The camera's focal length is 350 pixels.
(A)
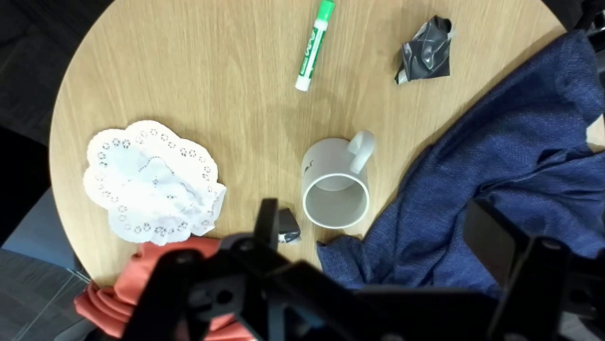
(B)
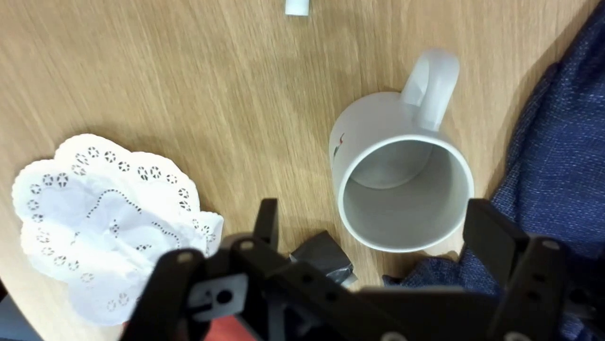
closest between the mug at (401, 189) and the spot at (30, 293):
The mug at (401, 189).
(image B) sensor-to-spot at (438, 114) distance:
0.216 metres.
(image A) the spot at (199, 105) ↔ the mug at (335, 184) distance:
0.237 metres.
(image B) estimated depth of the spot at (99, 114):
0.318 metres.
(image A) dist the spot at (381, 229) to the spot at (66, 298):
1.687 metres.
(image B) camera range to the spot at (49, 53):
0.299 metres.
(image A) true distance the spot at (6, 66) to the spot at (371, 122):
1.401 metres.
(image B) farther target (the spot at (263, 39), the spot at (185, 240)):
The spot at (185, 240).
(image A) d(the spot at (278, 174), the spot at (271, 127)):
0.081 metres.
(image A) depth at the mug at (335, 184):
0.550 metres.
